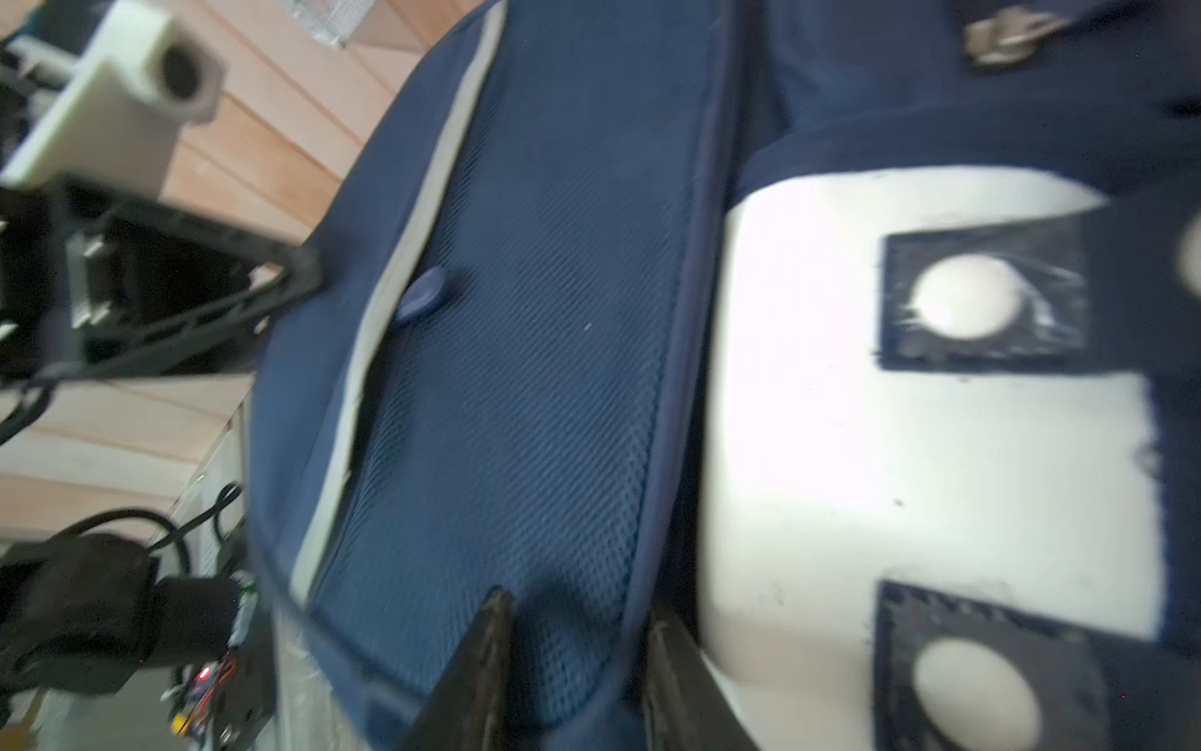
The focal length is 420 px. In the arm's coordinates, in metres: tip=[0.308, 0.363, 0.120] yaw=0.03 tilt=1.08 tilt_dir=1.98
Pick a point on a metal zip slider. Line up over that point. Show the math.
Metal zip slider: pixel (1003, 40)
Spot straight below the gripper: (567, 606)
Error right in the image ≈ 0.111 m
Error up in the image ≈ 0.098 m
Image right, in the arm's axes = (cos(yaw), sin(yaw)) = (cos(0.03), sin(0.03)) = (1.000, 0.030)
Image up, in the arm's axes = (-sin(yaw), cos(yaw)) = (-0.030, 1.000)
Move = error right * image right + error up * image up = 0.111 * (1.000, 0.030) + 0.098 * (-0.030, 1.000) = (0.108, 0.101) m
Goal = tip + move = (0.308, 0.363) + (0.108, 0.101) = (0.416, 0.464) m
Distance to move = sqrt(0.108^2 + 0.101^2) = 0.148 m
Lined up before moving (within 0.02 m)? 0.148 >= 0.02, so no
